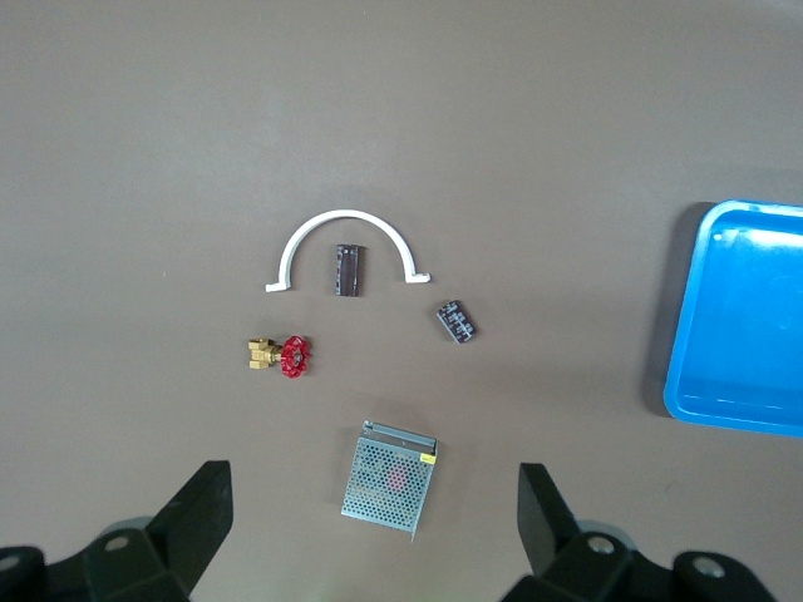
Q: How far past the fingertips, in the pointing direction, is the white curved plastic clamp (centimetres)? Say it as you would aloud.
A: forty-two centimetres
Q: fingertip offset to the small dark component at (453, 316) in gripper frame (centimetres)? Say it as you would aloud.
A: right by seven centimetres / up by one centimetre / forward by forty-two centimetres
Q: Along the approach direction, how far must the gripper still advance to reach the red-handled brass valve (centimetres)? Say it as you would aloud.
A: forty-two centimetres
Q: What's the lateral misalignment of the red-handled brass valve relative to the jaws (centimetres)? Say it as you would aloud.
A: left by thirteen centimetres
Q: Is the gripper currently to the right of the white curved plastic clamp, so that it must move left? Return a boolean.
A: false
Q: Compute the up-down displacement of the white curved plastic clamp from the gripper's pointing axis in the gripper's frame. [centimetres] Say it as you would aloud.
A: up by six centimetres
